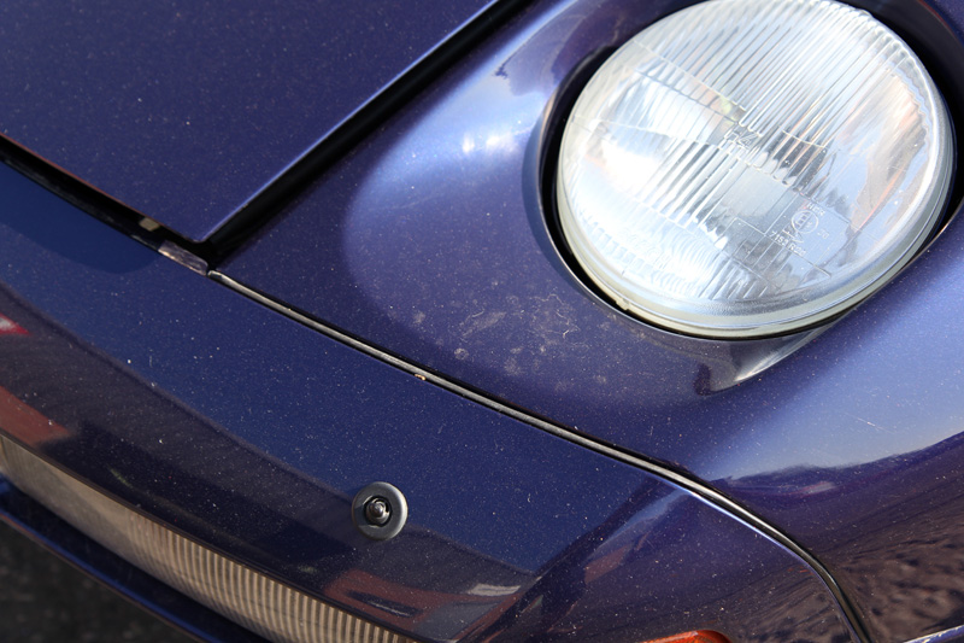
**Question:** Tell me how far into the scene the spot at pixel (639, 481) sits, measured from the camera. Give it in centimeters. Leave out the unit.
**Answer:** 53.1

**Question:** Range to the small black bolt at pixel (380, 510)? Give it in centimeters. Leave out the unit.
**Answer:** 53.5

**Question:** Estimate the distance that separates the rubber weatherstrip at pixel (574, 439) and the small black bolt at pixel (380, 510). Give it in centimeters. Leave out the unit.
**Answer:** 9.1

